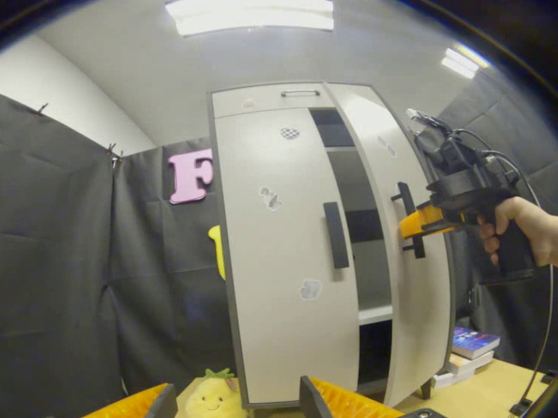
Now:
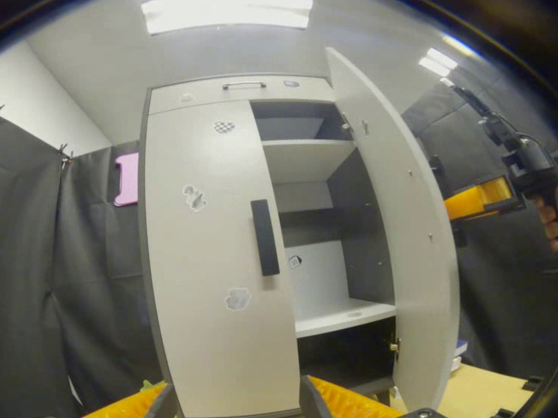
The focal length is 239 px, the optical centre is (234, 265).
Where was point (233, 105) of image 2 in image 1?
[295, 113]
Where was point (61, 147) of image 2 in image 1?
[110, 147]
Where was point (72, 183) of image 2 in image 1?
[125, 181]
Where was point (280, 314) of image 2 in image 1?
[347, 303]
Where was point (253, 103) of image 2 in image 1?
[312, 110]
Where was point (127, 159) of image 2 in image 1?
[180, 159]
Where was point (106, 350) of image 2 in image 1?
[161, 342]
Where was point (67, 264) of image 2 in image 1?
[124, 258]
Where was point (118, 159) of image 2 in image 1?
[171, 159]
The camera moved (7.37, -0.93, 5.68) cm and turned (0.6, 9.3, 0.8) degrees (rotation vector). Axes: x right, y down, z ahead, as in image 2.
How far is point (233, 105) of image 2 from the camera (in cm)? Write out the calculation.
Same point in image 1: (295, 113)
Lens distortion: too large to triangulate
Depth ≈ 47.7 cm
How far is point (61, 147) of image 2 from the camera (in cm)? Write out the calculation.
Same point in image 1: (110, 147)
Lens distortion: too large to triangulate
Depth ≈ 99.2 cm
